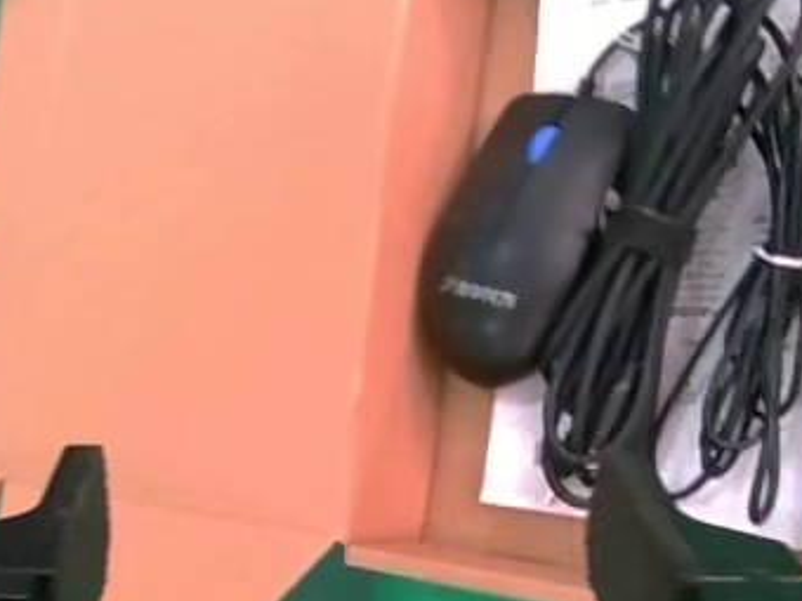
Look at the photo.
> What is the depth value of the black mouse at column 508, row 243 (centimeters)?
Its depth is about 34.1 cm.
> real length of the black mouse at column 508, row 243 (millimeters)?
98 mm, roughly.
